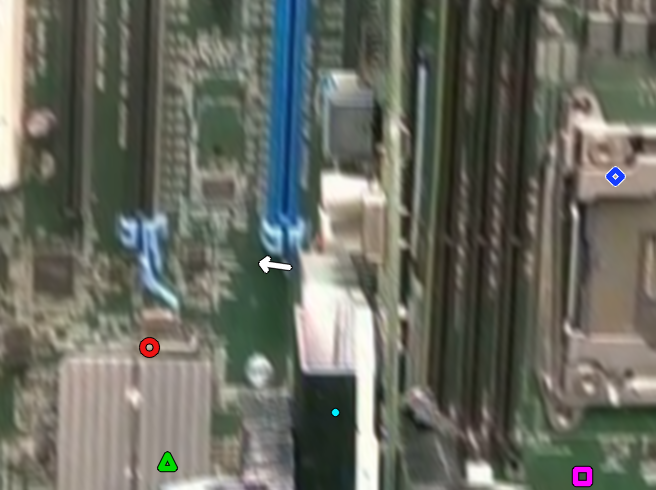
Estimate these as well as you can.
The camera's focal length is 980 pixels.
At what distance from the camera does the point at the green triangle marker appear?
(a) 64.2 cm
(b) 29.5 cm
(b) 29.5 cm
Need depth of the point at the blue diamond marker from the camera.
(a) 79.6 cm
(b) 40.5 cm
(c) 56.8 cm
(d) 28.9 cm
(d) 28.9 cm
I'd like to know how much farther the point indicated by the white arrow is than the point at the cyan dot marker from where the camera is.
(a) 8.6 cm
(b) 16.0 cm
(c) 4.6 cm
(b) 16.0 cm
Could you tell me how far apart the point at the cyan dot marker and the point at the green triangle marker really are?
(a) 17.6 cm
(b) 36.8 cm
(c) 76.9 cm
(a) 17.6 cm
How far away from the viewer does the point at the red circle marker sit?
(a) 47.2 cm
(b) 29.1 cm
(b) 29.1 cm
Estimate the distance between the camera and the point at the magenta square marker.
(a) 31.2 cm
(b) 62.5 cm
(a) 31.2 cm
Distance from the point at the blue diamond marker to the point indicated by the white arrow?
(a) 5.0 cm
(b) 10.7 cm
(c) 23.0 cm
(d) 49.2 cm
(b) 10.7 cm
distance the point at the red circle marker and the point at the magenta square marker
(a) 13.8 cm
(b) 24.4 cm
(a) 13.8 cm
